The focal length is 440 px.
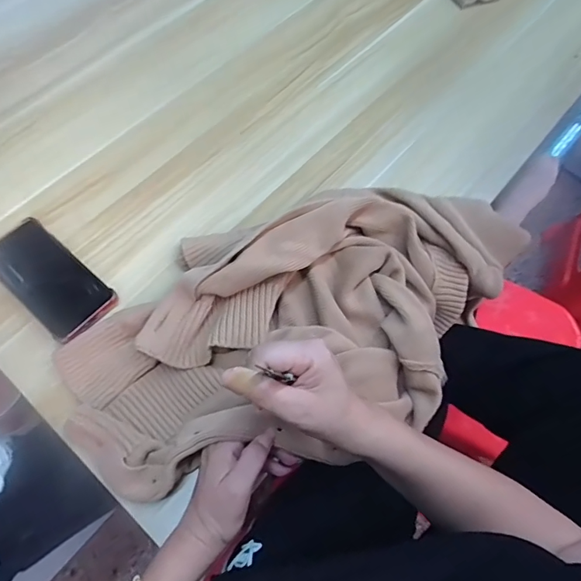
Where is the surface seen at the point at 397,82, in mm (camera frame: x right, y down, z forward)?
(166, -324, 689)

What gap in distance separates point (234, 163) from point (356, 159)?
170 mm

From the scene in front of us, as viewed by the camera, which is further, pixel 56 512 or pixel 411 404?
pixel 56 512

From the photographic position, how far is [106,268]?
55.3 cm

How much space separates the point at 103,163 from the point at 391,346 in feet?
1.463

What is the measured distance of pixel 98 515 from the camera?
561 millimetres

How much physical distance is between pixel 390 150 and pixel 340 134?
8.0cm

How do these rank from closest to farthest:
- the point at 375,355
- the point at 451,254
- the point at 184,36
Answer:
the point at 375,355 → the point at 451,254 → the point at 184,36

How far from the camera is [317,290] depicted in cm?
48.3

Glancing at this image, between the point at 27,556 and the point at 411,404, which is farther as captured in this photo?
the point at 27,556

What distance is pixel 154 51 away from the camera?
2.238 feet

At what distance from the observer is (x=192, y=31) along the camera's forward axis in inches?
28.21

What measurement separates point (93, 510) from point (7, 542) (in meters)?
0.102

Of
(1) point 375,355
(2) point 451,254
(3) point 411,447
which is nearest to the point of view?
(3) point 411,447

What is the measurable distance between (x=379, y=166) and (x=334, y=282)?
20.3 cm

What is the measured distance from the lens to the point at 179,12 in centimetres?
74.1

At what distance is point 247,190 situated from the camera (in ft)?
1.982

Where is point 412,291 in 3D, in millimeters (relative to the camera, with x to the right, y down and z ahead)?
(137, 2, 494)

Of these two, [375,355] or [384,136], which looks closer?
[375,355]

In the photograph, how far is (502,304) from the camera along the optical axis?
822mm

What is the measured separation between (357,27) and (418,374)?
60.0 cm

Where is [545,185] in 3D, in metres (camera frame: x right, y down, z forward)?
(0.470, -0.194, 0.817)

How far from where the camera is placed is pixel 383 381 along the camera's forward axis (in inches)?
18.28
